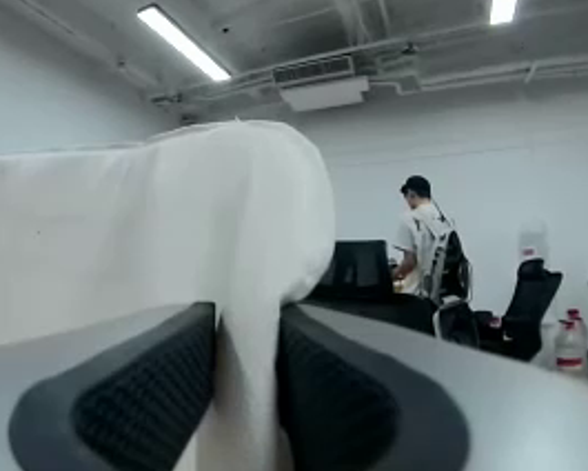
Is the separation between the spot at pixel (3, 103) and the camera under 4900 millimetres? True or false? true
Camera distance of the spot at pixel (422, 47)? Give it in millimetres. 3063 millimetres
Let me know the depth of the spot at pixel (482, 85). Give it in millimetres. 3155 millimetres
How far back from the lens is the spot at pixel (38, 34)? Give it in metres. 2.278 metres
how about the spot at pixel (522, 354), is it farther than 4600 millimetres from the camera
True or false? false
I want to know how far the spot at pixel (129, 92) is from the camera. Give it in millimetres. 3492 millimetres
